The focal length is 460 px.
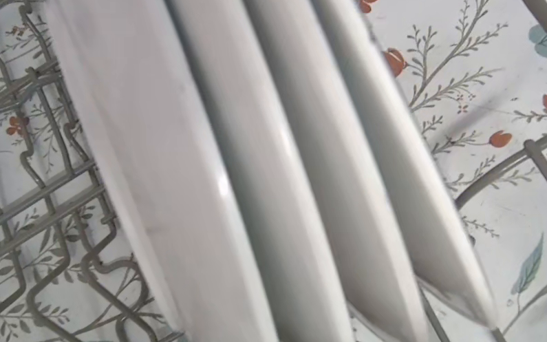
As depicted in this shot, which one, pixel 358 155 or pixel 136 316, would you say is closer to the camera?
pixel 358 155

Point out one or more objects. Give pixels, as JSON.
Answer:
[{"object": "upright plates", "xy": [243, 158]}]

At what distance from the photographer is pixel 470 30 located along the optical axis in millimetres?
237

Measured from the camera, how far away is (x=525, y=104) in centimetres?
22.0

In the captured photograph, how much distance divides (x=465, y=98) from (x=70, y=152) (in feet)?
0.711

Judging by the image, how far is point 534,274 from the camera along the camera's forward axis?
19.7 cm

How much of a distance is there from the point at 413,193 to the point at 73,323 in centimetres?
22.6

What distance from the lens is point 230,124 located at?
0.228 ft

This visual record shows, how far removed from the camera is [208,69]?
6.9 cm

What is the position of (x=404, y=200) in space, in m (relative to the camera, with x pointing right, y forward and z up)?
(0.021, 0.073, -0.005)

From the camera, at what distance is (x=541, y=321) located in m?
0.191

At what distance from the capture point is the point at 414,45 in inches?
9.53

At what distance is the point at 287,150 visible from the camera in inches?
2.60

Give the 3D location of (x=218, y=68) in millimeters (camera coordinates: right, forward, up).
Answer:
(-8, 68, 13)

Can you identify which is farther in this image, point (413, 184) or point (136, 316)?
point (136, 316)

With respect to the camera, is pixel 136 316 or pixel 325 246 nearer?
pixel 325 246
